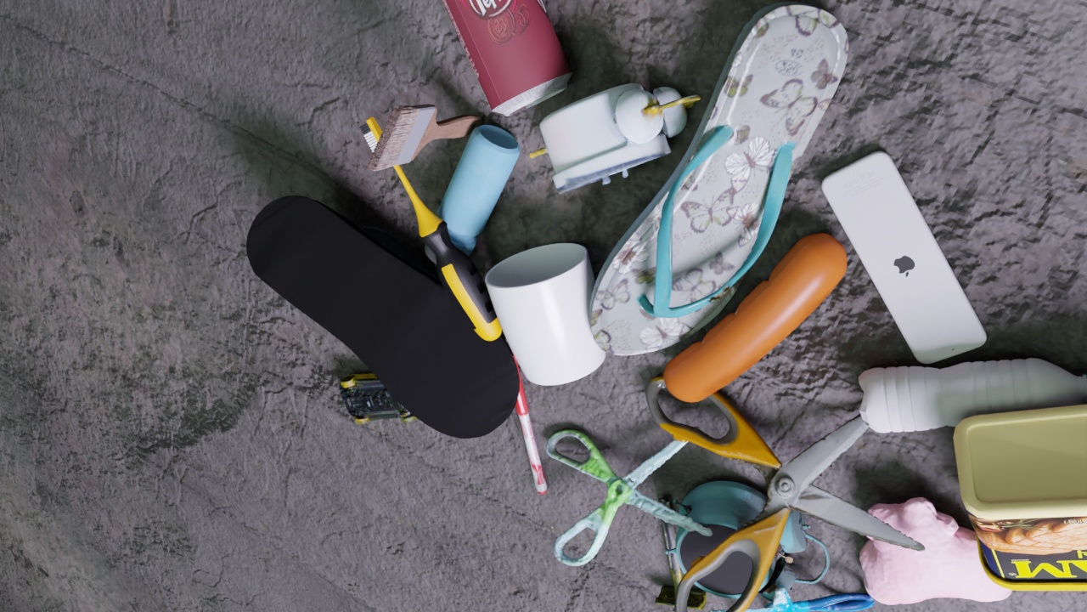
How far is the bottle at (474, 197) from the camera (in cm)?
62.6
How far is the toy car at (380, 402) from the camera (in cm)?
75.6
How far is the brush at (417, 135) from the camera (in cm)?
55.3
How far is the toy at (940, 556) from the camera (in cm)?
56.2
